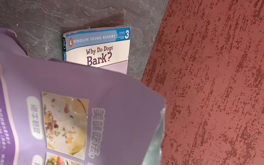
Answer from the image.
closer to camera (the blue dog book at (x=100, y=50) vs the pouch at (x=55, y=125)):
The pouch
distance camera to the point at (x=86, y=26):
33 cm
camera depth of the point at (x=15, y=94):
12 cm
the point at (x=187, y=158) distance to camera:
53 cm
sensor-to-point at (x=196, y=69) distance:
56 cm
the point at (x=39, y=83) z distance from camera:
11 cm
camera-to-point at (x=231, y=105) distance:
51 cm
